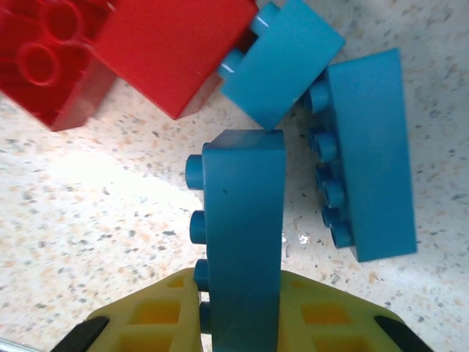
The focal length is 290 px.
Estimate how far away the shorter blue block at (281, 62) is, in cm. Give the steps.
Actual size ≈ 1.9 cm
Opposite edges: (255, 40), (308, 86)
Size in pixels = √((308 − 255)² + (86 − 40)²) = 70 px
Distance from the camera = focal length × actual size ÷ size in pixels = 290 × 1.9 ÷ 70 = 7.9 cm
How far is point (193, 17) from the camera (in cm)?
7.7
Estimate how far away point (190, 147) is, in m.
0.119
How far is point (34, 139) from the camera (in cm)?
12.3
